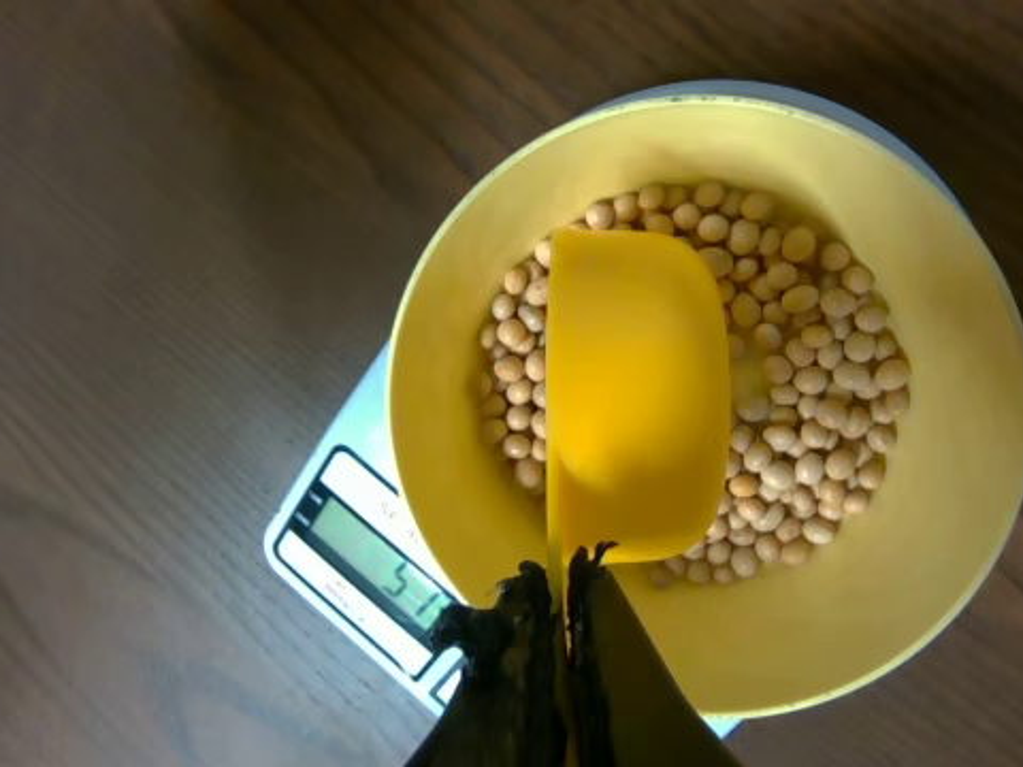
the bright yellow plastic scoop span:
5.8 centimetres
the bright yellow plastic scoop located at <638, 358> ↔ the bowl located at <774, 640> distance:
7.6 centimetres
